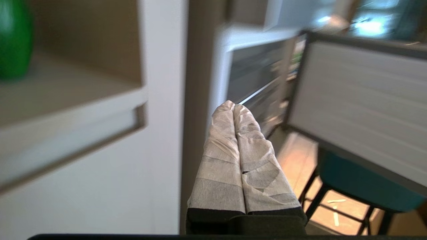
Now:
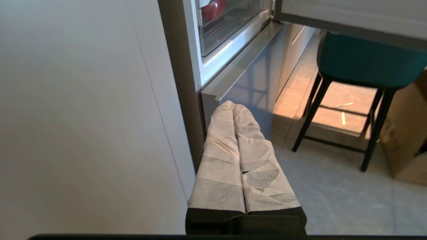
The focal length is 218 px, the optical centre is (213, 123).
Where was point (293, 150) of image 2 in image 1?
out of view
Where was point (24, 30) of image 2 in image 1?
out of view
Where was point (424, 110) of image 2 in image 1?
out of view
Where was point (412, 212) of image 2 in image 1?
out of view
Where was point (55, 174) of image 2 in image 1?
out of view
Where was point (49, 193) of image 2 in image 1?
out of view
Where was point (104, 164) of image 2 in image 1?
out of view
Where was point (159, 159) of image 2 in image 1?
out of view
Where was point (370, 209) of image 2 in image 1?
out of view
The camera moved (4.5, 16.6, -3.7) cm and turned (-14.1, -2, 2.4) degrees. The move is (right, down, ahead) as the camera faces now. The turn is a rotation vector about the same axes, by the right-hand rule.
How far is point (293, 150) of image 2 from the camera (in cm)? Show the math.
In image 1: out of view, so can't triangulate
Estimated depth ≈ 137.6 cm
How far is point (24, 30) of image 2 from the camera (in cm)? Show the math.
In image 1: out of view, so can't triangulate
Estimated depth ≈ 21.9 cm
